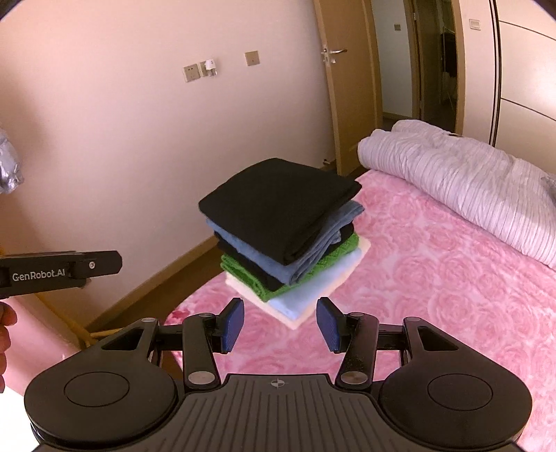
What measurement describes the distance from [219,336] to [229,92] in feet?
4.987

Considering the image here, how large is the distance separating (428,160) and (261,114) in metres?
1.088

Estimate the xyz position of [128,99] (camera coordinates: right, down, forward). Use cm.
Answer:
(-70.8, -68.1, 97.7)

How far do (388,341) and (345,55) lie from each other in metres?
2.019

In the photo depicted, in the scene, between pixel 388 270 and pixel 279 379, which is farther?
pixel 388 270

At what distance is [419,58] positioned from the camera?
2.279 meters

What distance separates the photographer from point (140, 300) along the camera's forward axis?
1.460 m

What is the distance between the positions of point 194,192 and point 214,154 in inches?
9.89

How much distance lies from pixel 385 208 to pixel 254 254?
0.558 meters

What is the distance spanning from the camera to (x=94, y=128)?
0.926 meters

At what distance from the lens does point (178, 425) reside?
0.040 meters

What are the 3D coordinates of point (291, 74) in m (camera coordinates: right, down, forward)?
(0.104, -1.112, 1.494)

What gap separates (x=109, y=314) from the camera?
1.344 m

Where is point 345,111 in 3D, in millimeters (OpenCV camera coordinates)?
(514, -955, 1719)

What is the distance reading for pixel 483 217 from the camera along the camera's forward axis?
635 mm

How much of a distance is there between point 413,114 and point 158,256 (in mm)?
3269

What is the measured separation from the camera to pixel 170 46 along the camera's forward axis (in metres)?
0.965

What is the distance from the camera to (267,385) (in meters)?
0.055

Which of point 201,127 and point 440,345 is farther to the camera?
point 201,127

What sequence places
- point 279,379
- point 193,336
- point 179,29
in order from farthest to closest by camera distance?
point 179,29 > point 193,336 > point 279,379

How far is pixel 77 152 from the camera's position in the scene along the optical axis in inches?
35.98

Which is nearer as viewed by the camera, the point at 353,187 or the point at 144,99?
the point at 353,187

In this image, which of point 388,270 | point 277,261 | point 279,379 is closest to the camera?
point 279,379
